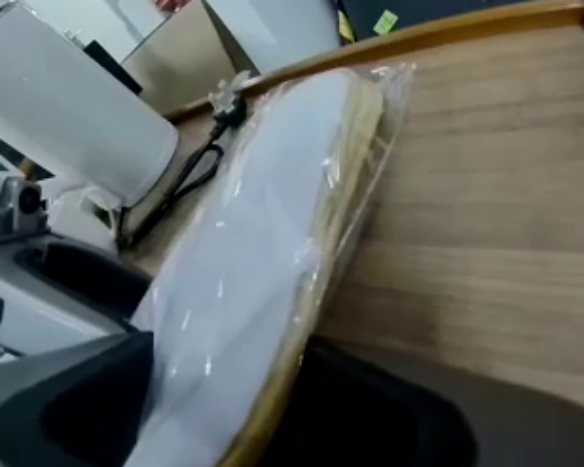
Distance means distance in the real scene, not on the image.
Input: distance from the spot at (84, 202) to the spot at (99, 56)?
Output: Between the spot at (84, 202) and the spot at (99, 56), the distance is 46.4 cm.
Input: In this photo, does the spot at (177, 183) lie less than 20 cm from the point the shot was taken from?
Output: no
Input: Compute the depth difference, the spot at (99, 56) minus the spot at (471, 293).
Output: Compared with the spot at (471, 293), the spot at (99, 56) is farther from the lens by 35.8 cm.
Input: closer to camera: the spot at (23, 221) or the spot at (84, 202)?
Output: Looking at the spot at (23, 221) and the spot at (84, 202), the camera sits closer to the spot at (23, 221).
Input: Using depth, how far is the spot at (177, 183) from the spot at (23, 221)?
Output: The actual distance between the spot at (177, 183) and the spot at (23, 221) is close to 13.8 cm.
Input: Say which is nearer to the lens: the spot at (444, 293) or the spot at (124, 242).
Output: Comparing the spot at (444, 293) and the spot at (124, 242), the smaller distance from the camera belongs to the spot at (444, 293).
